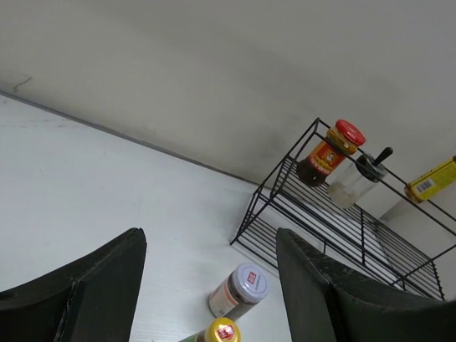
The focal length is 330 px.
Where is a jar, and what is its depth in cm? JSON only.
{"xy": [246, 288], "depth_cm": 47.7}
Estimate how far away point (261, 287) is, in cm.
49.1
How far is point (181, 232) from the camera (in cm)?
60.5
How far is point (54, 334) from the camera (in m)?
0.07
